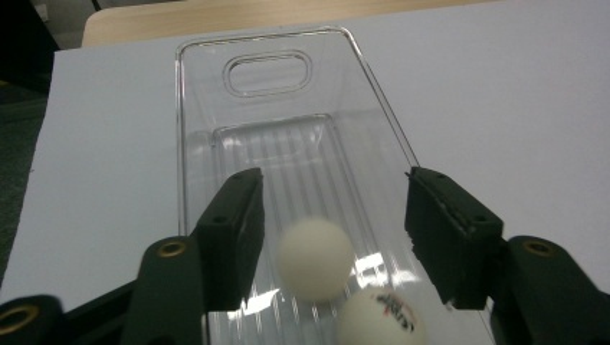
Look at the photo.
- distance from camera to the surface at [547, 206]: 8.3 in
- distance from camera to the surface at [415, 206]: 3.1 in
- distance from camera to the surface at [197, 157]: 8.6 in
